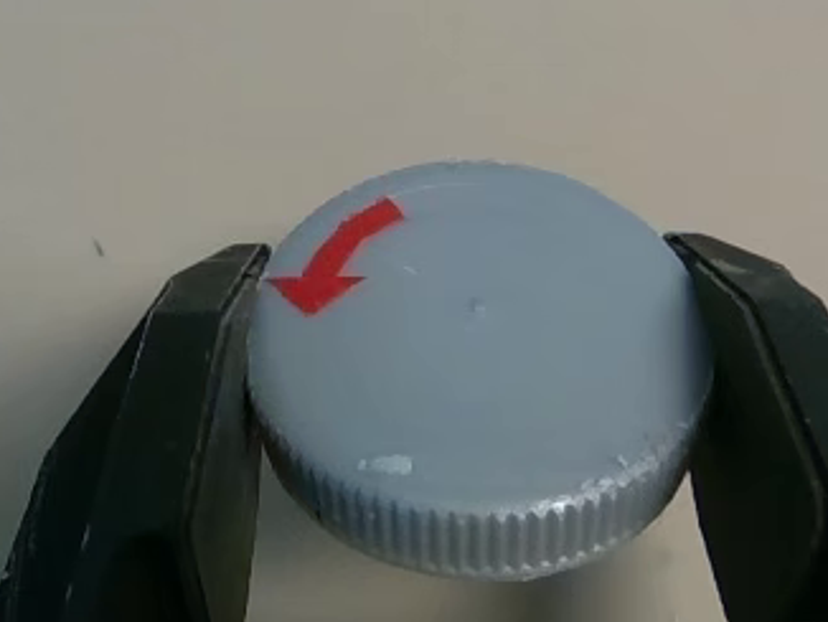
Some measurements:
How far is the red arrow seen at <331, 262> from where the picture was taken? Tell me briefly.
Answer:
11.4 centimetres or so.
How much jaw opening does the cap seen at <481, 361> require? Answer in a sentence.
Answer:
It measures about 4.8 centimetres.
